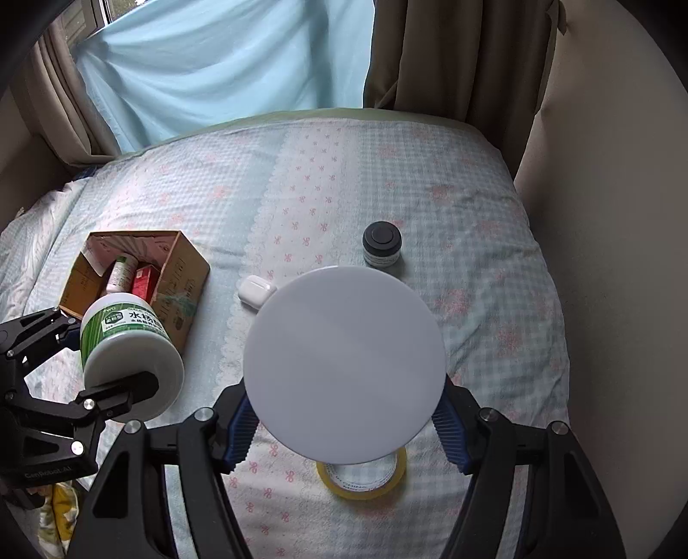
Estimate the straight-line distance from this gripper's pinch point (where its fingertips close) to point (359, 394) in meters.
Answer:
0.052

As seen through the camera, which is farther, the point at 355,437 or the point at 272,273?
the point at 272,273

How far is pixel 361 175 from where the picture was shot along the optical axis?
1.481ft

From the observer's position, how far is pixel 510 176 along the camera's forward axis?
458 millimetres

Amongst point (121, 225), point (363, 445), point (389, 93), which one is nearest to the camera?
point (363, 445)

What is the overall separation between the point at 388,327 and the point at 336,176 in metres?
0.436

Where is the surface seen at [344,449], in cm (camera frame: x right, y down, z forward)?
(0.1, 4.9, 7.2)

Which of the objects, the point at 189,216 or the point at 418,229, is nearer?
the point at 418,229

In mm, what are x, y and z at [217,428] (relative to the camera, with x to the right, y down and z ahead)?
(-41, 45, 72)

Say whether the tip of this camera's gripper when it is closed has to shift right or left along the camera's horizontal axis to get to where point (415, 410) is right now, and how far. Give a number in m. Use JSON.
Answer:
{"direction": "right", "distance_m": 0.022}

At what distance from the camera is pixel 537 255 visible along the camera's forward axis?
0.364 meters

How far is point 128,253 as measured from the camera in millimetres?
385

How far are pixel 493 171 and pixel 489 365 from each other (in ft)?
1.353

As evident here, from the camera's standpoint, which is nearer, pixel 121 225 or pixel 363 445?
pixel 363 445

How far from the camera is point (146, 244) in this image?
1.099 ft

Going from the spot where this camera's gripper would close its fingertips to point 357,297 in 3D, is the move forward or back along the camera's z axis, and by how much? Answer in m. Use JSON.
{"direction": "back", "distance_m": 0.042}

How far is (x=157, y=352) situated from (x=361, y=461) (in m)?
0.108

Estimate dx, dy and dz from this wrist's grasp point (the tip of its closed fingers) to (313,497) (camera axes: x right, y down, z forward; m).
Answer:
(-0.036, 0.205, 0.112)

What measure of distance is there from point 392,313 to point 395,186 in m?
0.408

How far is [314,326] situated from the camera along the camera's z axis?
85 millimetres

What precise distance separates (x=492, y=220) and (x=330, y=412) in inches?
17.53

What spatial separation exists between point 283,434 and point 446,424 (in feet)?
0.186

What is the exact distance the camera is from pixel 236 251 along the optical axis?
40.0cm

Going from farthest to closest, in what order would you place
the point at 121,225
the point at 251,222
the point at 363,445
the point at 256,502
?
the point at 121,225
the point at 251,222
the point at 256,502
the point at 363,445

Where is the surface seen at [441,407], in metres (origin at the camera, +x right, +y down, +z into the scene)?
(0.037, 0.042, 0.086)

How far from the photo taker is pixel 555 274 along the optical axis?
1.579ft

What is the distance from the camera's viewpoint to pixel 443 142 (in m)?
0.489
